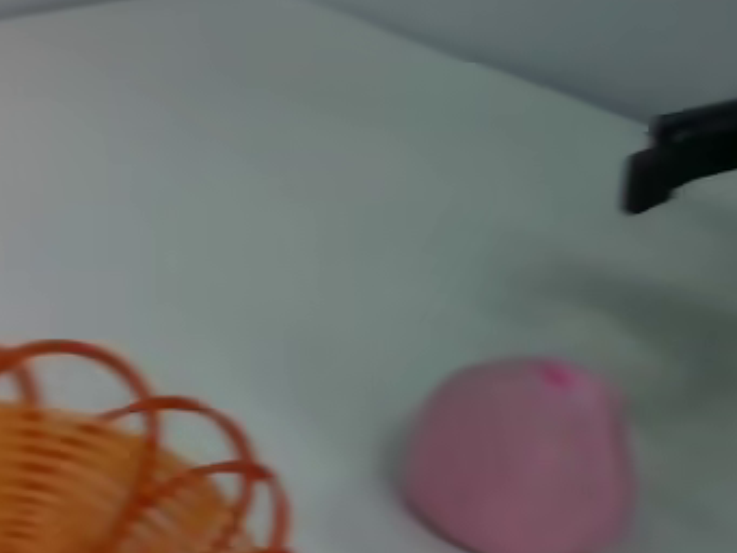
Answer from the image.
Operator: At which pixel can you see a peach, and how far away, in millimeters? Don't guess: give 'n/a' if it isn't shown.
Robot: x=519, y=459, 329 mm
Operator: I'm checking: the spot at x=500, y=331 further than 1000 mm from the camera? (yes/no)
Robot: no
